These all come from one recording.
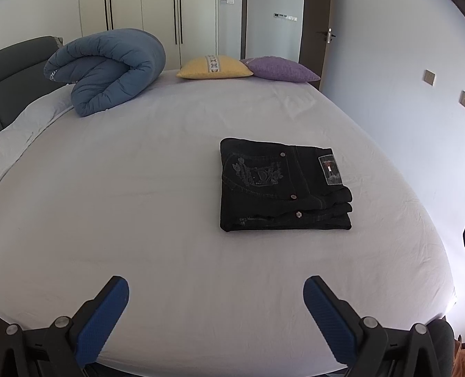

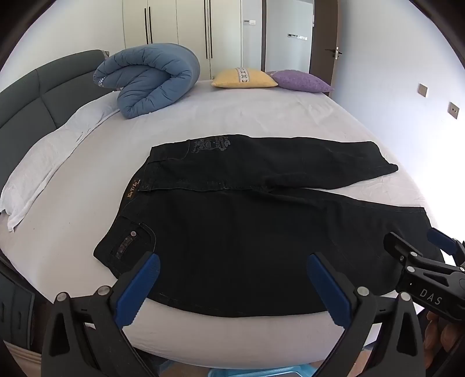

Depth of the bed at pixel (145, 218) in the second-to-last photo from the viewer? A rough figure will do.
38 cm, roughly.
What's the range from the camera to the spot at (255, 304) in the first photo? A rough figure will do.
Its depth is about 27 cm.
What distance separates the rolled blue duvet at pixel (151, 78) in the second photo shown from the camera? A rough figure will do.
It's about 76 cm away.
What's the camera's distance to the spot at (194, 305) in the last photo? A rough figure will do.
Depth: 21 cm.
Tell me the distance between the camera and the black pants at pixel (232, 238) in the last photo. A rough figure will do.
I'd say 28 cm.
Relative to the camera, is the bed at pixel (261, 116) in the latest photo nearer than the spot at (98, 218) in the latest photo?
no
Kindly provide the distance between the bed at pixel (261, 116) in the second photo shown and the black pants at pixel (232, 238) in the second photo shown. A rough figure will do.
Estimated: 56 cm.
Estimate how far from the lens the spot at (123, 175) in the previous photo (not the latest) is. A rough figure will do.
It's about 48 cm away.
